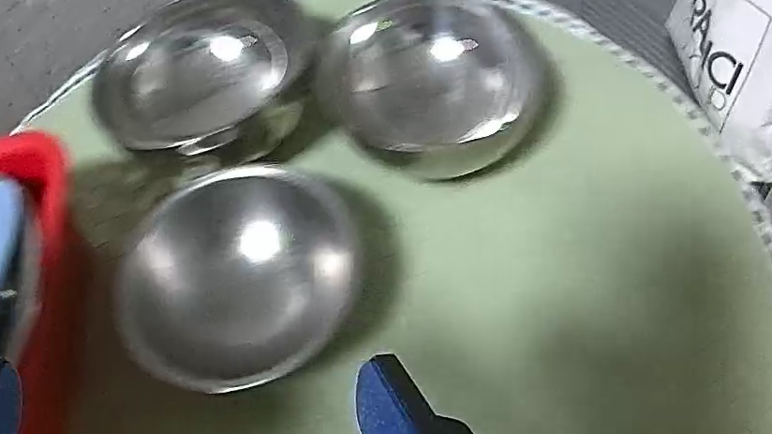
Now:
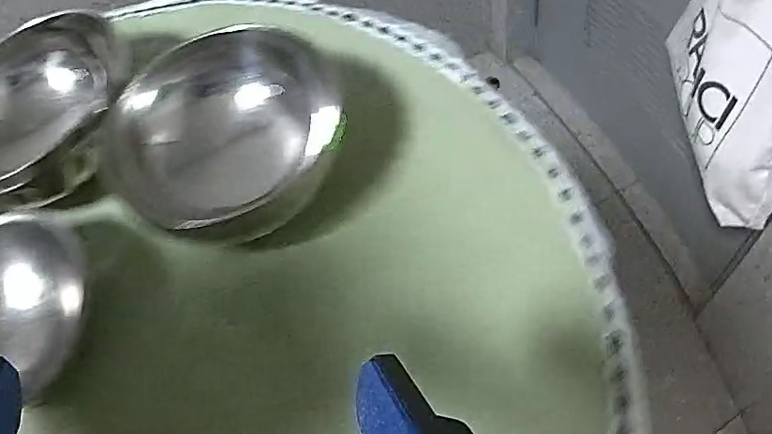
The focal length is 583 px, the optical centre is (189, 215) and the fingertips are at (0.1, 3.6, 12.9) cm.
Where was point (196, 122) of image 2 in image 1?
[399, 71]
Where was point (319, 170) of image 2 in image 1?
[524, 112]
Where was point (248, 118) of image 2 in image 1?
[449, 68]
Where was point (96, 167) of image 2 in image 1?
[295, 123]
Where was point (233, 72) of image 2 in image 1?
[426, 27]
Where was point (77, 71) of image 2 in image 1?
[243, 39]
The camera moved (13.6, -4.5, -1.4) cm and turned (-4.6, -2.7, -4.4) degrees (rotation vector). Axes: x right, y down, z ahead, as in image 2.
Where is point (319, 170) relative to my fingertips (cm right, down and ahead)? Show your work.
Same point in image 1: (524, 112)
Lens distortion: too large to triangulate
Depth by eye: about 26.8 cm
Right of the camera = (x - centre x) * depth / focal length = (319 - 189) * 26.8 / 583 = 6.0 cm
Down from the camera = (y - centre y) * depth / focal length = (170 - 215) * 26.8 / 583 = -2.1 cm
From the fingertips = (right, down, depth) - fingertips = (6.0, -2.1, 26.8) - (0.1, 3.6, 12.9) = (5.9, -5.7, 13.9) cm
Is that point where the fingertips would close? no
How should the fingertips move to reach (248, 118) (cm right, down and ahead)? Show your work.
Same point in image 1: (449, 68)
Lens distortion: too large to triangulate
Depth by eye: about 30.9 cm
Right of the camera = (x - centre x) * depth / focal length = (248 - 189) * 30.9 / 583 = 3.1 cm
Down from the camera = (y - centre y) * depth / focal length = (118 - 215) * 30.9 / 583 = -5.1 cm
From the fingertips = (right, down, depth) - fingertips = (3.1, -5.1, 30.9) - (0.1, 3.6, 12.9) = (3.0, -8.7, 18.0) cm
Is that point where the fingertips would close? no
